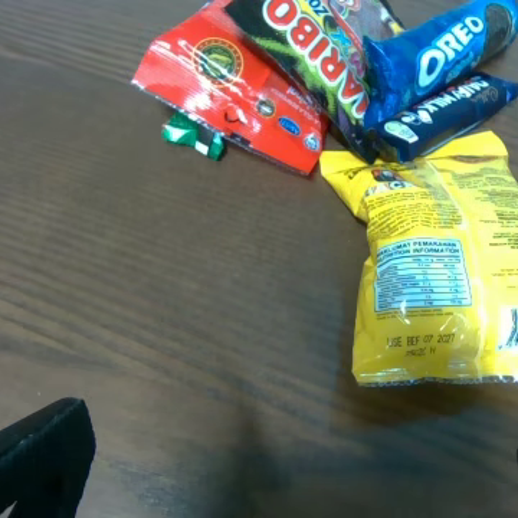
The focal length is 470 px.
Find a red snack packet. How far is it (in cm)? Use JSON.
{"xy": [202, 71], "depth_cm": 26.3}
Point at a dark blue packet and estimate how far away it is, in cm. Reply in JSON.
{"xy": [453, 112], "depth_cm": 29.0}
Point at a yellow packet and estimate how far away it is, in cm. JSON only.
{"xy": [469, 315], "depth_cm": 19.3}
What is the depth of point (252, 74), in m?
0.270
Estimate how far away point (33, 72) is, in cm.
31.5
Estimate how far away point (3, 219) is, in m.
0.244
